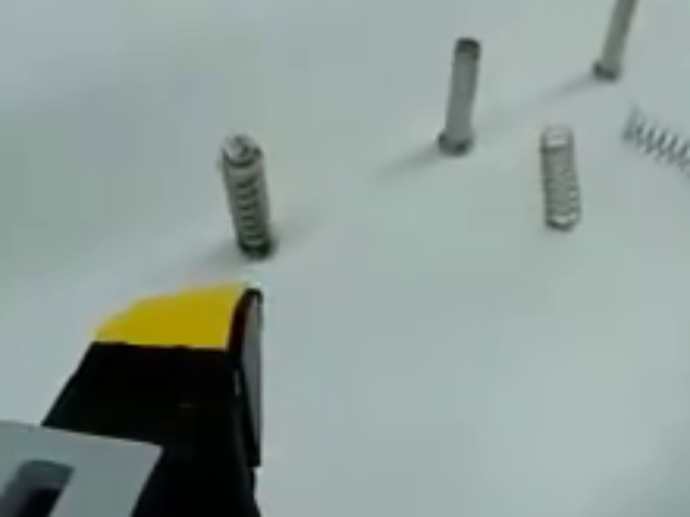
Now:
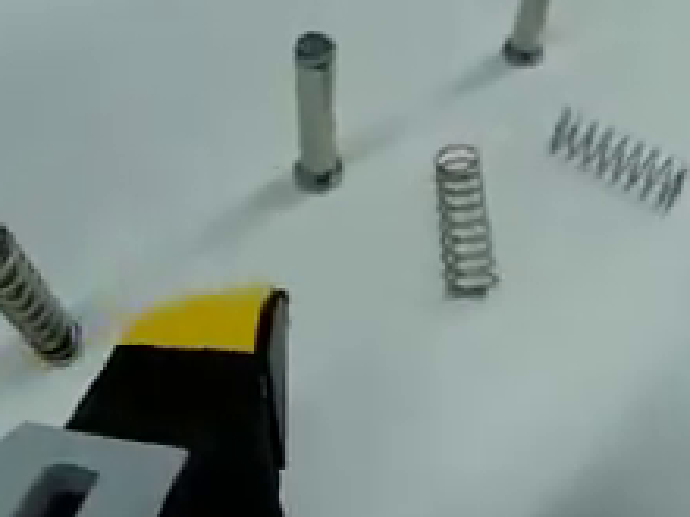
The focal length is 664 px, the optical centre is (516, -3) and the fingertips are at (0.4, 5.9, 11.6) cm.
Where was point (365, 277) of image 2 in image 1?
[487, 214]
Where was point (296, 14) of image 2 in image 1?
[435, 32]
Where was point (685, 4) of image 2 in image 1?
out of view
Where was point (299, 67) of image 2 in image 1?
[455, 60]
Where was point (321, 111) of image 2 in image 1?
[466, 95]
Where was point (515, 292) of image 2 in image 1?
[594, 230]
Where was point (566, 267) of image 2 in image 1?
[631, 217]
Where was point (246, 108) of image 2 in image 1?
[392, 95]
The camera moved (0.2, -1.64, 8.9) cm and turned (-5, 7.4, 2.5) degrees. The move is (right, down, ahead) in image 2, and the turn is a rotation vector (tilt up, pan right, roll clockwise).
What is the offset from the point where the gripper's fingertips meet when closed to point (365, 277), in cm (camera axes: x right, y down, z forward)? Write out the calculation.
Same point in image 1: (487, 214)
Lens distortion: too large to triangulate
Depth ≈ 18.6 cm
Right of the camera ≈ -4.6 cm
Down from the camera ≈ 8.5 cm
Offset = (right, down, depth) - fingertips = (-4.6, 8.5, 18.6) - (0.4, 5.9, 11.6) = (-5.0, 2.6, 7.0) cm
If I closed now, would that point be between the fingertips? no
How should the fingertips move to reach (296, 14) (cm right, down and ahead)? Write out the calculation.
Same point in image 1: (435, 32)
Lens distortion: too large to triangulate
Depth ≈ 27.7 cm
Right of the camera ≈ -9.5 cm
Down from the camera ≈ 0.7 cm
Offset = (right, down, depth) - fingertips = (-9.5, 0.7, 27.7) - (0.4, 5.9, 11.6) = (-9.9, -5.2, 16.1) cm
If I closed now, would that point be between the fingertips? no
